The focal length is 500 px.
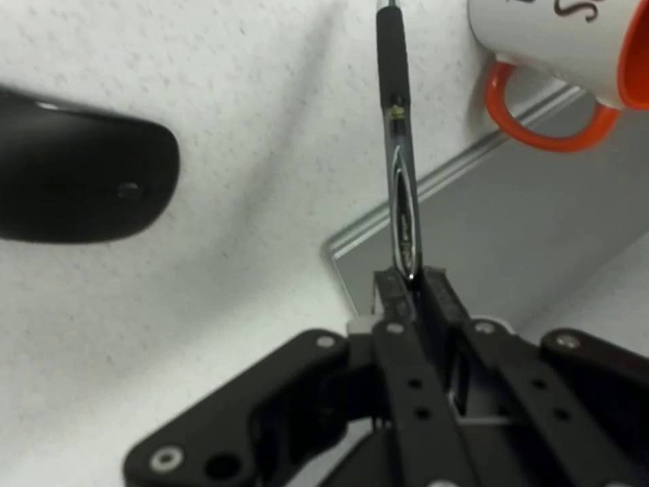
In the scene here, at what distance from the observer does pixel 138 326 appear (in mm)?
292

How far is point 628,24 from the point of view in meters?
0.20

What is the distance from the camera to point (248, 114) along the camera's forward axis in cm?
25.2

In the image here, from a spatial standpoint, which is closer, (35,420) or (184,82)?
(184,82)

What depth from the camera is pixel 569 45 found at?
0.747 feet

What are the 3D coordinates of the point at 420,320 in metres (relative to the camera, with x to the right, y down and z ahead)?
(0.032, 0.026, 0.164)

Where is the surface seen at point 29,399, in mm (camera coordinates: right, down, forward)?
(-170, 90, 283)

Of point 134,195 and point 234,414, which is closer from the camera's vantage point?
point 234,414

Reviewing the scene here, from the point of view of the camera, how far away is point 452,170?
0.33 meters

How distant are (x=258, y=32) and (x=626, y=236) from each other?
449mm

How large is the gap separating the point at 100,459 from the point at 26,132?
24.7cm

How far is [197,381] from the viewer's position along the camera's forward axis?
343mm

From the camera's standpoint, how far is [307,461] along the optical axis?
0.378 feet

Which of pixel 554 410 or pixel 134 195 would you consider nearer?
pixel 554 410

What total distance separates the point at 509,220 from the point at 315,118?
197 millimetres

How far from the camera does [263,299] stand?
331 millimetres

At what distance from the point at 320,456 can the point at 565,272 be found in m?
0.44
